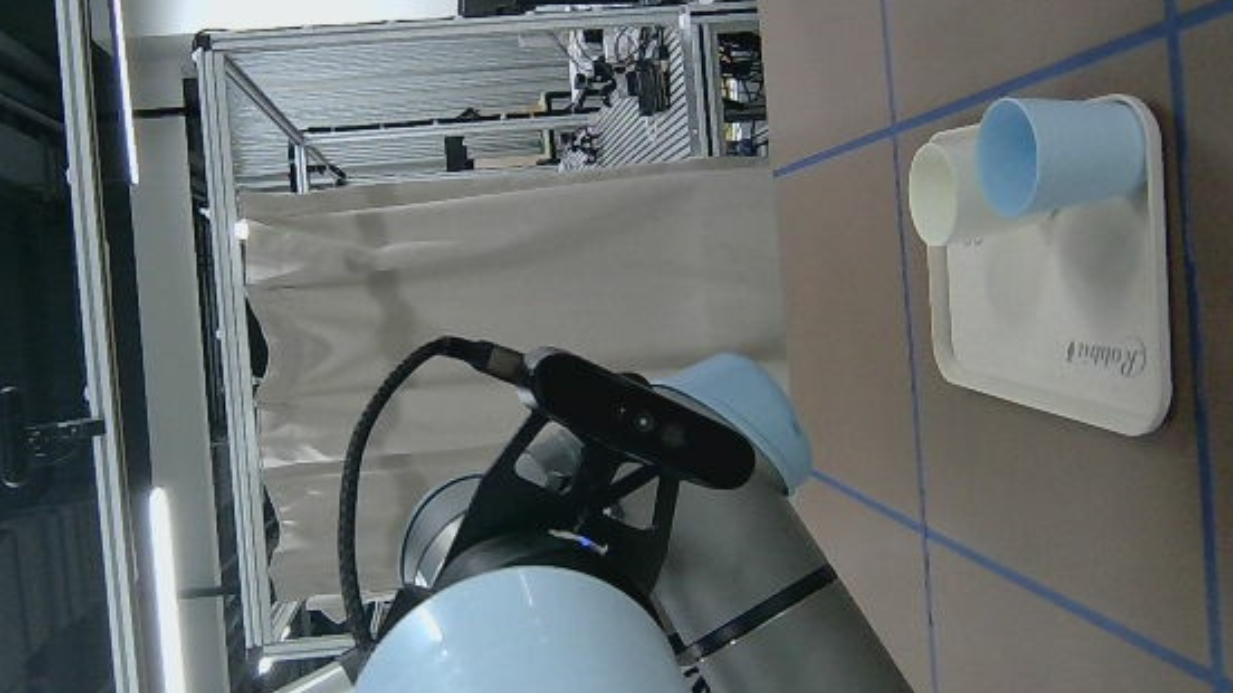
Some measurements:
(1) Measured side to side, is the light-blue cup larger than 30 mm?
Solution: yep
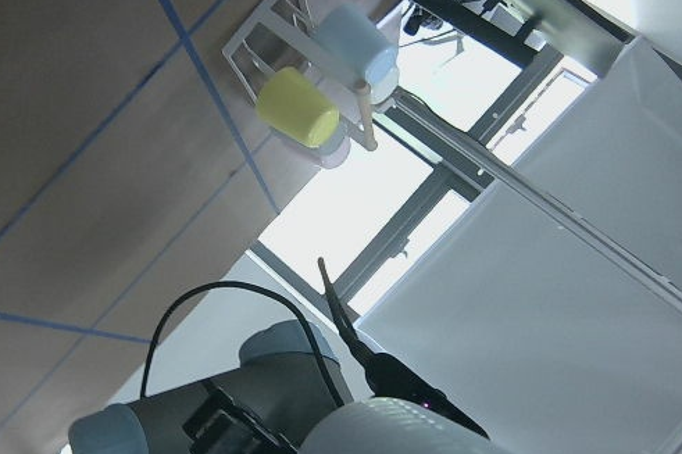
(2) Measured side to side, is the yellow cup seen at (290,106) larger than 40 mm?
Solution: yep
